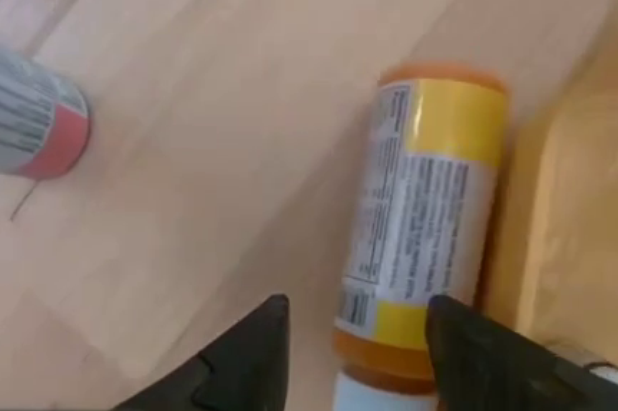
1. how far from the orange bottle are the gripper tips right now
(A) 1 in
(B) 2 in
A
